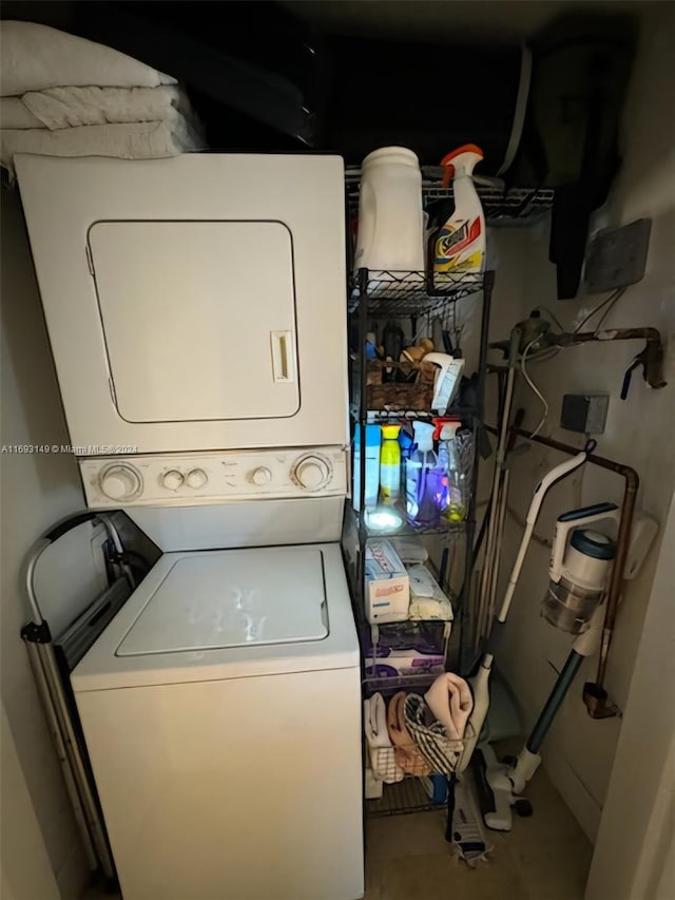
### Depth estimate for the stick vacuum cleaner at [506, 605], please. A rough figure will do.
The camera is 113 cm from the stick vacuum cleaner at [506, 605].

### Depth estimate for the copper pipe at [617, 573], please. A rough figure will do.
The camera is 99 cm from the copper pipe at [617, 573].

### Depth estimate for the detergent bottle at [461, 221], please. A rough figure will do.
The camera is 96 cm from the detergent bottle at [461, 221].

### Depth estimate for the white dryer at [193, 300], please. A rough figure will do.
The camera is 94 cm from the white dryer at [193, 300].

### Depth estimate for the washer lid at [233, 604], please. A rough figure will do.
The camera is 108 cm from the washer lid at [233, 604].

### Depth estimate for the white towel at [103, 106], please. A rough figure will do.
The camera is 83 cm from the white towel at [103, 106].

